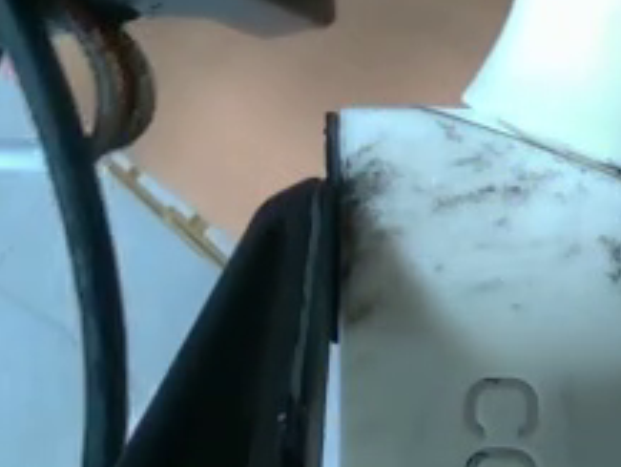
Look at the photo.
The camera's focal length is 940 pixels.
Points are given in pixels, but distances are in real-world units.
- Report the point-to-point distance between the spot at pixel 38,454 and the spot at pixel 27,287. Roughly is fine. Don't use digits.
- twenty-five centimetres
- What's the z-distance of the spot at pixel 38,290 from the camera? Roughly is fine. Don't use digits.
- one hundred twenty-four centimetres
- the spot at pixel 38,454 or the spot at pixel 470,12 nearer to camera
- the spot at pixel 470,12
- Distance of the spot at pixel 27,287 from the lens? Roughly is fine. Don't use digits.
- one hundred twenty-four centimetres
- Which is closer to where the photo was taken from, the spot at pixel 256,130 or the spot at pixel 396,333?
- the spot at pixel 396,333
